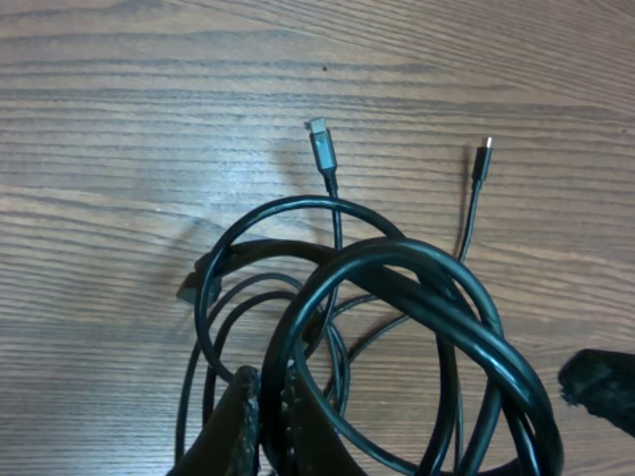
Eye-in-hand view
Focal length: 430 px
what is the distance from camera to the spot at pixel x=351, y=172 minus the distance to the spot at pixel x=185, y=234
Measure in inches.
1.5
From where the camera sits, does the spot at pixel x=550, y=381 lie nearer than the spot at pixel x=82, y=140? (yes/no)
No.
